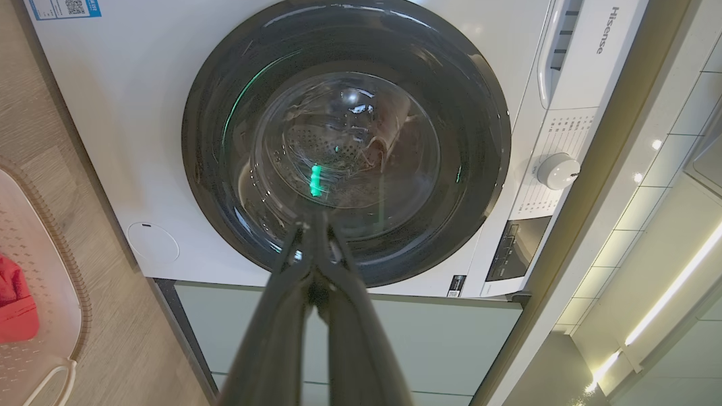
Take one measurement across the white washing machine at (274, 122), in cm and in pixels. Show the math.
Real size: about 78.1 cm
Edge pixels: (74, 122), (596, 122)
Size in pixels = 596 - 74 = 522 px
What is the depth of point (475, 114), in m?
0.419
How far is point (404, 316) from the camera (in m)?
0.727
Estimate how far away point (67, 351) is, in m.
0.397
